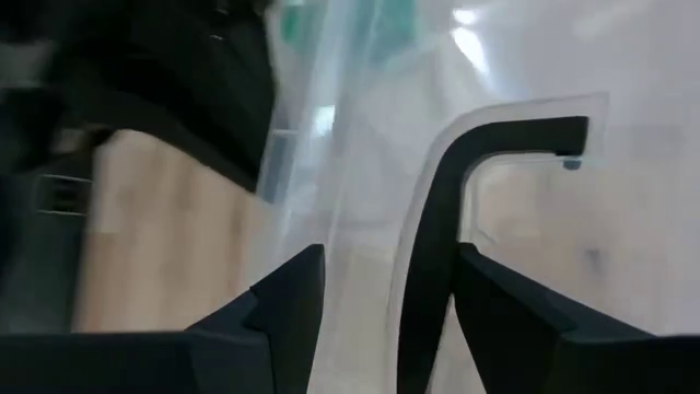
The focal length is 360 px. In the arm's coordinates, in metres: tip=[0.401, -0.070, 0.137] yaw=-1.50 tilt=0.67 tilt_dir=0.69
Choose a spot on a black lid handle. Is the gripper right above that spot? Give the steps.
Black lid handle: pixel (434, 229)
Going straight down, the gripper lands at: (461, 259)
Offset right in the picture ≈ 0.017 m, after correcting for the viewing angle (in raw pixels, the point is left of the landing spot)
Offset up in the picture ≈ 0.008 m
Picture right, in the arm's axes = (cos(yaw), sin(yaw)) = (cos(-1.50), sin(-1.50)) = (0.071, -0.997)
Picture up, in the arm's axes = (-sin(yaw), cos(yaw)) = (0.997, 0.071)
Move = offset right × picture right + offset up × picture up = 0.017 × (0.071, -0.997) + 0.008 × (0.997, 0.071) = (0.009, -0.016) m
New position = tip + move = (0.401, -0.070) + (0.009, -0.016) = (0.410, -0.086) m
Distance to move = √(0.009² + (-0.016)²) = 0.018 m
Lined up (within 0.02 m)? 0.018 < 0.02, so yes
